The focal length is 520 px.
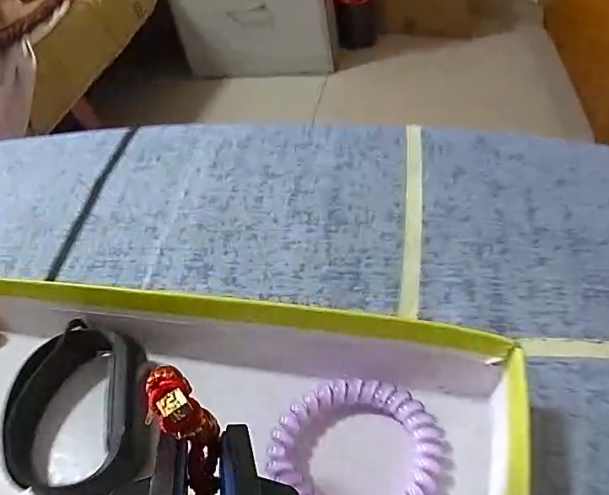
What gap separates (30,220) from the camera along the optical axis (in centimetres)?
24.4

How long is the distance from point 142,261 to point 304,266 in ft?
0.23

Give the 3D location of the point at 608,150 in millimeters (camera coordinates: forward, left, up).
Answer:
(235, -161, 54)

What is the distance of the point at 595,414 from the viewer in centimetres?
15.1

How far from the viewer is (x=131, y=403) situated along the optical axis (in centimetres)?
15.0

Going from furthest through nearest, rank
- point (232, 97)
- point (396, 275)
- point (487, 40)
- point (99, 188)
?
point (487, 40) > point (232, 97) > point (99, 188) > point (396, 275)

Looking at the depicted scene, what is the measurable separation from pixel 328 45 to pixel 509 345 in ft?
3.97

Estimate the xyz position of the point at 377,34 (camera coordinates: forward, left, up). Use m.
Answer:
(1.404, -0.230, 0.610)

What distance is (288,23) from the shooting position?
1190mm

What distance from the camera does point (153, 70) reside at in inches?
55.44

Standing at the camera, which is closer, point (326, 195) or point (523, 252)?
point (523, 252)

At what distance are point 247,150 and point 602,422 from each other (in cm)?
19.8

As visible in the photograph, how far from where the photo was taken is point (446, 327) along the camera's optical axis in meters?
0.14

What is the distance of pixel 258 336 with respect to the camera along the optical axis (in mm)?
161

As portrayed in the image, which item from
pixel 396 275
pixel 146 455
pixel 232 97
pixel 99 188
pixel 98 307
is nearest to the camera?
pixel 146 455

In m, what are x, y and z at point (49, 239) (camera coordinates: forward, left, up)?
(0.233, 0.124, 0.006)

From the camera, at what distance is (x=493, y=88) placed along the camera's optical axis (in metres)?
1.20

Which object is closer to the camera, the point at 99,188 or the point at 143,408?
the point at 143,408

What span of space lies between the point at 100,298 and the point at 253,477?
0.10 metres

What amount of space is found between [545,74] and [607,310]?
128.6 centimetres

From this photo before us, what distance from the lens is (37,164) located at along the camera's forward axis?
0.28 m

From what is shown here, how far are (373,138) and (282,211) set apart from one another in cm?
6.5

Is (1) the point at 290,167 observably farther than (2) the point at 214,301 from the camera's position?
Yes
